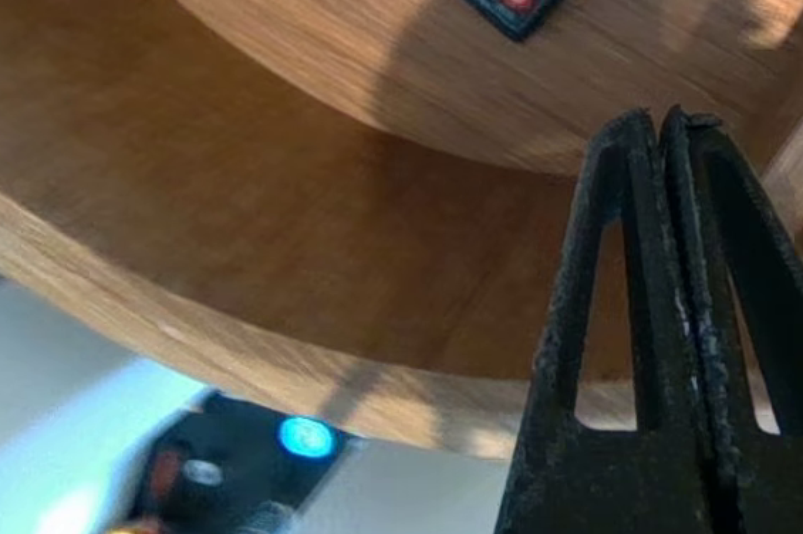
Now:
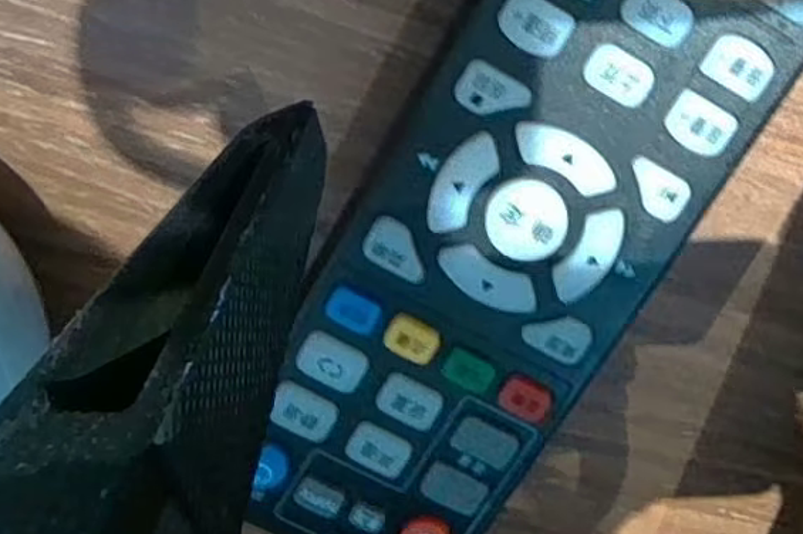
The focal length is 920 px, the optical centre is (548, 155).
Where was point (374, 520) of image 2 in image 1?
out of view
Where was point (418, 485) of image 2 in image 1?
out of view
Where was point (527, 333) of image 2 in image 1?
out of view
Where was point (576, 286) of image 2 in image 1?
out of view
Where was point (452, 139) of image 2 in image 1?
out of view
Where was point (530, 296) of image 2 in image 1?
out of view
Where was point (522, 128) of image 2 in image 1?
out of view
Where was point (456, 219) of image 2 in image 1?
out of view
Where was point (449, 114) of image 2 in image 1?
out of view
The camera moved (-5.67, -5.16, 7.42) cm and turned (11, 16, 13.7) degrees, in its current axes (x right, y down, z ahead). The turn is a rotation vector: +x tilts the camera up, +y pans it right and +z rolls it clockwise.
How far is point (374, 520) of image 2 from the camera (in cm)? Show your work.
Match in image 1: out of view, so can't triangulate
Depth by eye ≈ 15.3 cm
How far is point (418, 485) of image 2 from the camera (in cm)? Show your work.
Match in image 1: out of view, so can't triangulate
Depth by eye ≈ 15.1 cm
